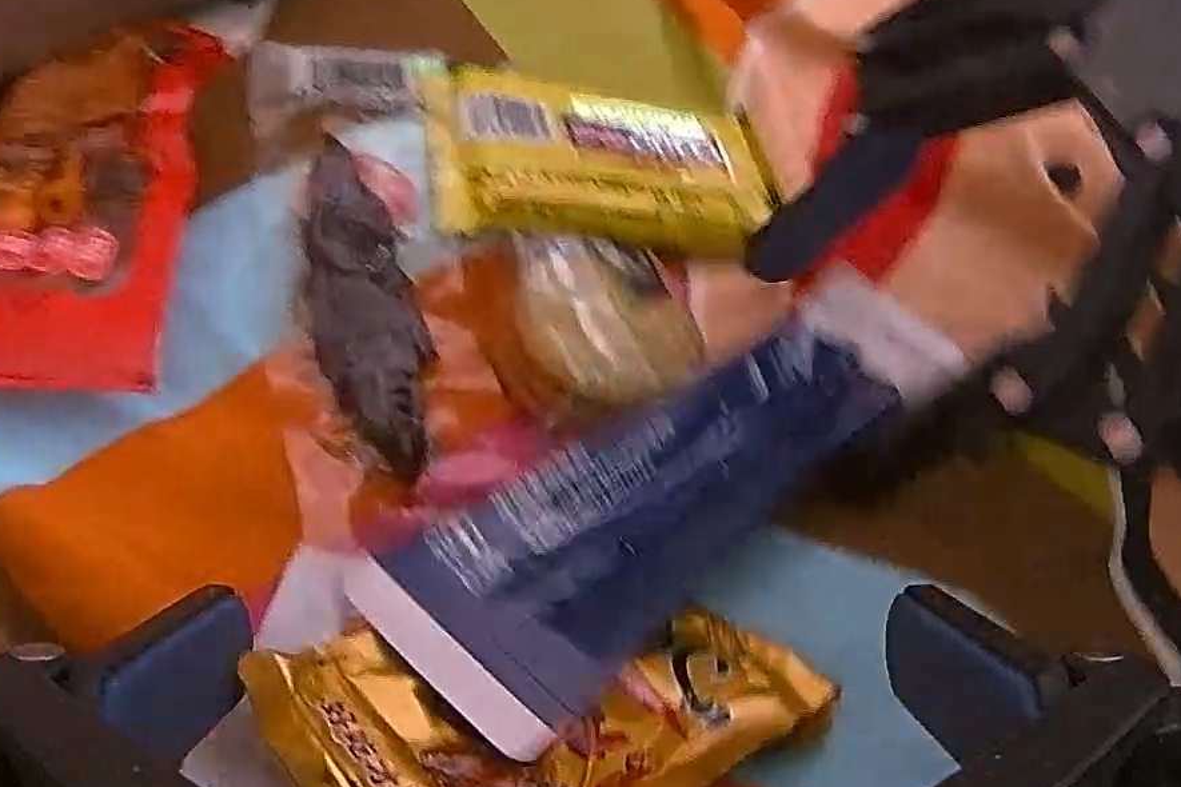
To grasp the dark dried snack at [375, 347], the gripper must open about 2.5 cm.
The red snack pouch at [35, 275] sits 17.7 cm from the camera.
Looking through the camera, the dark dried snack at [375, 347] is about 21.0 cm away.
